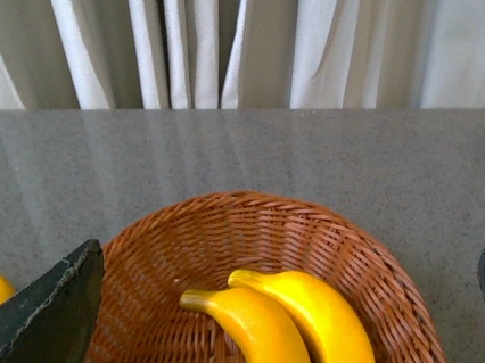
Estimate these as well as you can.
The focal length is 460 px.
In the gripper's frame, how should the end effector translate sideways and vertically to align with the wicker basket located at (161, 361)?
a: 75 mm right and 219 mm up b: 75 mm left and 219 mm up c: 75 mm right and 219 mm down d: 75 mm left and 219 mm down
d
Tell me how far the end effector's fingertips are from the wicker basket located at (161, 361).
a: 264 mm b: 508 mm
a
